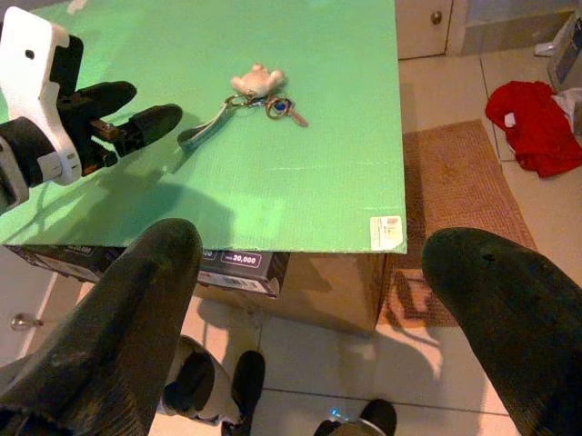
camera-to-brown mat near (454,208) distance (cm):
81.4
camera depth of the short strap near (205,127) (cm):
36.3
pixel (234,153) observed depth (cm):
34.5
camera-to-pixel (384,302) distance (cm):
75.8
pixel (5,193) depth (cm):
23.9
